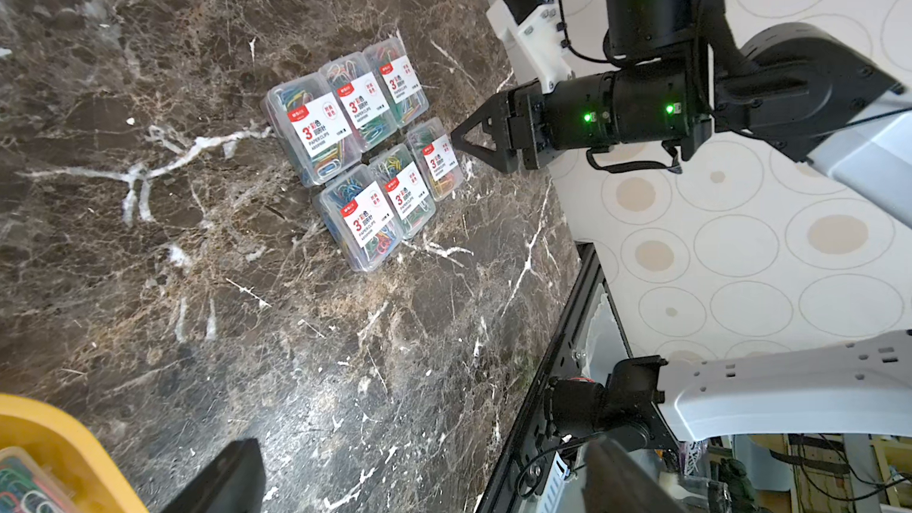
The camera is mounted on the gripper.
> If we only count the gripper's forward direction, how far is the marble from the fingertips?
4.7 inches
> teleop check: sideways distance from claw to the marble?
6.7 inches to the left
